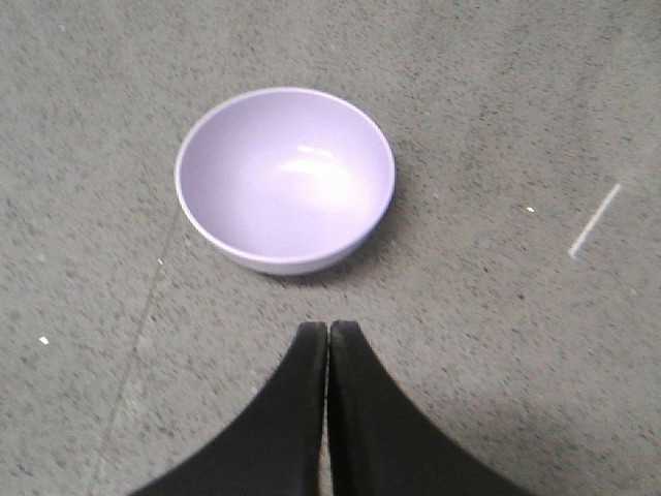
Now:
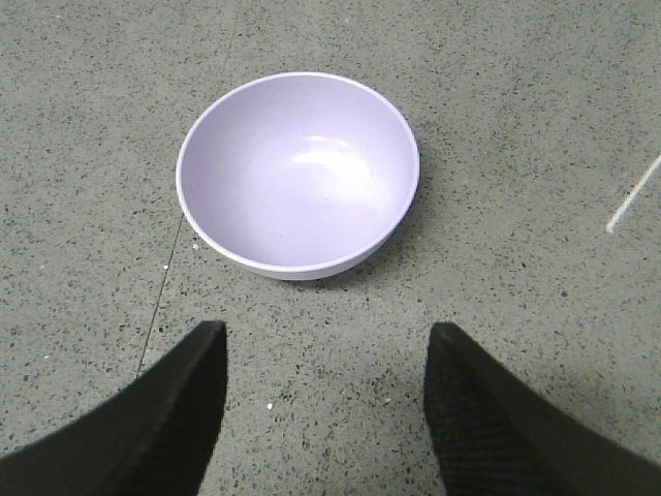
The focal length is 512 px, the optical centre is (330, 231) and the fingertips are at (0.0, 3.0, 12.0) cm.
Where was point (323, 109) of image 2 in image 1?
[310, 123]
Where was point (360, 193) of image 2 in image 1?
[341, 200]
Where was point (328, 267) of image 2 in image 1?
[312, 260]
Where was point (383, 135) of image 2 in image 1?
[364, 150]
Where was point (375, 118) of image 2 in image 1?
[357, 134]
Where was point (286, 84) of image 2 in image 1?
[277, 99]
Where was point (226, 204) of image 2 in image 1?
[219, 203]
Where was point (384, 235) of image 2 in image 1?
[361, 236]
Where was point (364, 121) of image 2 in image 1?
[346, 135]
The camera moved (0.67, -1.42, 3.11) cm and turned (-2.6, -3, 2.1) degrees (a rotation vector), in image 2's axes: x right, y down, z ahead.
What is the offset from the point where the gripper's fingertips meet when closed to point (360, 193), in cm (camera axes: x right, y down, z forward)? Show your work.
In image 1: (341, 200)
Lens distortion: small
Corrected for the turn = (341, 200) rotated by (2.6, 3, -2.1) degrees = (366, 176)
Parallax in y = 176 - 193 = -17 px
Pixels from centre = 176 - 231 = -55 px
Depth = (focal length * move down - pixels from centre * move ahead) / parallax = (512 * (-1.42) - (-55) * 3.11) / (-17) = (-727.04 - (-171.05)) / (-17) = -555.99 / (-17) = 32.7 cm
Right of the camera = (x - centre x) * depth / focal length = (360 - 330) * 32.7 / 512 = 1.9 cm
Down from the camera = (y - centre y) * depth / focal length = (193 - 231) * 32.7 / 512 = -2.4 cm
From the fingertips = (right, down, depth) - fingertips = (1.9, -2.4, 32.7) - (0.0, 3.0, 12.0) = (1.9, -5.4, 20.7) cm
If I closed now, would that point be between the fingertips? no
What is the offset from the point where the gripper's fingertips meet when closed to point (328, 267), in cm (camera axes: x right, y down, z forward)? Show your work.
In image 1: (312, 260)
Lens distortion: small
Corrected for the turn = (312, 260) rotated by (2.6, 3, -2.1) degrees = (339, 237)
Parallax in y = 237 - 267 = -30 px
Pixels from centre = 237 - 231 = 6 px
Depth = (focal length * move down - pixels from centre * move ahead) / parallax = (512 * (-1.42) - 6 * 3.11) / (-30) = (-727.04 - 18.66) / (-30) = -745.7 / (-30) = 24.9 cm
Right of the camera = (x - centre x) * depth / focal length = (328 - 330) * 24.9 / 512 = -0.1 cm
Down from the camera = (y - centre y) * depth / focal length = (267 - 231) * 24.9 / 512 = 1.8 cm
From the fingertips = (right, down, depth) - fingertips = (-0.1, 1.8, 24.9) - (0.0, 3.0, 12.0) = (-0.1, -1.2, 12.9) cm
If I closed now, would that point be between the fingertips? no
